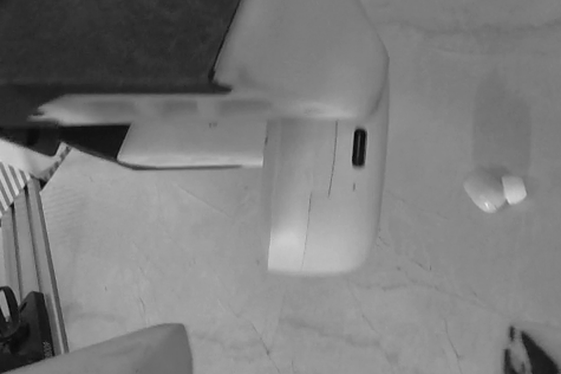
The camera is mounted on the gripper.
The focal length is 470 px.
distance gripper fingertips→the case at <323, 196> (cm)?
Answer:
3.1
